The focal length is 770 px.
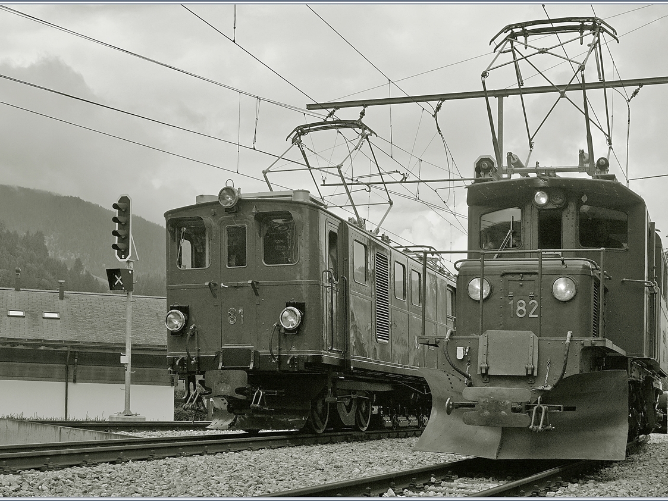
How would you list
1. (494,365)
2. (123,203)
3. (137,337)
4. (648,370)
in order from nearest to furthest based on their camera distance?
1. (494,365)
2. (648,370)
3. (123,203)
4. (137,337)

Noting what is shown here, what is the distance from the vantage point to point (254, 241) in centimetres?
1194

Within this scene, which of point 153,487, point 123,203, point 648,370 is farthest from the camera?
point 123,203

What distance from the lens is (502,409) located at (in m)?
8.15

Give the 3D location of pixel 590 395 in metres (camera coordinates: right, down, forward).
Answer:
(2.85, 1.61, 8.54)

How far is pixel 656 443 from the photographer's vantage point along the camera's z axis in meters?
15.1

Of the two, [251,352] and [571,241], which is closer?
[571,241]

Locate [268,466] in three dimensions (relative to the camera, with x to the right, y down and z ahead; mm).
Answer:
(-721, 2385, 8524)

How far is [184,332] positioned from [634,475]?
676 cm

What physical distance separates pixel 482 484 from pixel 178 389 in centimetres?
685

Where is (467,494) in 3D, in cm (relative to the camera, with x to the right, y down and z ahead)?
(122, 223, 707)

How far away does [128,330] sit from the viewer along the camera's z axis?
16359 mm

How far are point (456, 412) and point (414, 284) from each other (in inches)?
291

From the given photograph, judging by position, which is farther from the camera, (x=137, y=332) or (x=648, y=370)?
(x=137, y=332)

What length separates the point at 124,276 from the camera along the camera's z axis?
15.5 m

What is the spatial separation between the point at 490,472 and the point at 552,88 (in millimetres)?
9072

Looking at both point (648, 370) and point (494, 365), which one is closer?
point (494, 365)

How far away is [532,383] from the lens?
849cm

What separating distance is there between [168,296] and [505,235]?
18.0 ft

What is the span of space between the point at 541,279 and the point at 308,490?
3.99 meters

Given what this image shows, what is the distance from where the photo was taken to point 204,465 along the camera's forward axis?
8390mm

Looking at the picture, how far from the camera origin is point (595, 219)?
9669 mm

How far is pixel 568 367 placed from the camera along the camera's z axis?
839 cm
